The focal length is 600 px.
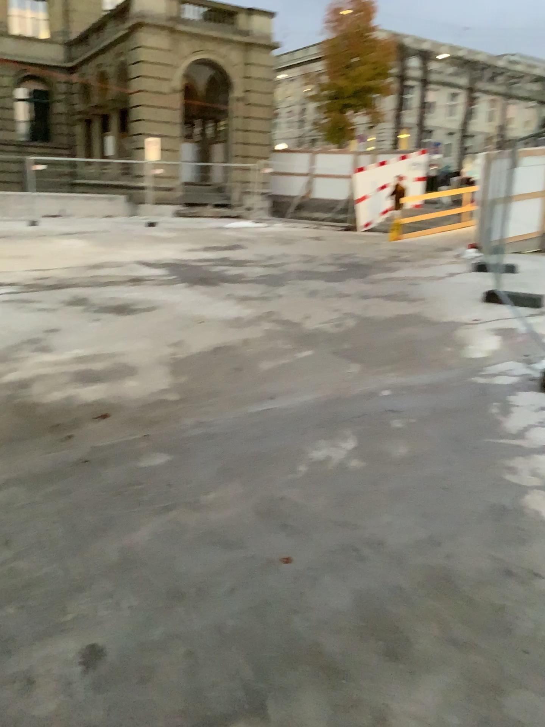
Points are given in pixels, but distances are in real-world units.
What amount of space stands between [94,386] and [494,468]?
2843mm

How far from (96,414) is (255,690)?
2492 mm

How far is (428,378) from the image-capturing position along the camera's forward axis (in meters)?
4.78

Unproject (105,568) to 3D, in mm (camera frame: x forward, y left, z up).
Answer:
(2389, 660, -842)

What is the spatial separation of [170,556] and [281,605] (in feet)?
1.75

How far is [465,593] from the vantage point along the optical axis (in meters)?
2.26

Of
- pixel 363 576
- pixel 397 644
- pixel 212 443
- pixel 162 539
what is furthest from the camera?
pixel 212 443

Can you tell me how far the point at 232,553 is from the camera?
98.2 inches

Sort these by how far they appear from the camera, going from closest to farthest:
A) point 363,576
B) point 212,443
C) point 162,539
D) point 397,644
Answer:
1. point 397,644
2. point 363,576
3. point 162,539
4. point 212,443

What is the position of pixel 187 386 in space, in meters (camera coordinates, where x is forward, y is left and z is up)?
(4.55, 0.63, -0.23)

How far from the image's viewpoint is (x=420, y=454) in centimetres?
345

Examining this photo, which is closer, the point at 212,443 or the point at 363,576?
the point at 363,576

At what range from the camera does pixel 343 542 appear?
8.48 ft

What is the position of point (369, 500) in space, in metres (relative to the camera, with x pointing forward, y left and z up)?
(2.94, -0.48, -0.70)

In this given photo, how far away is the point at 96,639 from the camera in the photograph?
2018mm

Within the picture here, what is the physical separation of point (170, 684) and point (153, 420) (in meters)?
2.19

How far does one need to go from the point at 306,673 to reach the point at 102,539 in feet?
3.63

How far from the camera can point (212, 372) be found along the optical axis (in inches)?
192

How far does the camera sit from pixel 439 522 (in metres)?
2.74

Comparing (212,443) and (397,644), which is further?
(212,443)

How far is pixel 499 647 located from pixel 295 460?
5.07 ft

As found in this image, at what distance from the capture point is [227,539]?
260 centimetres
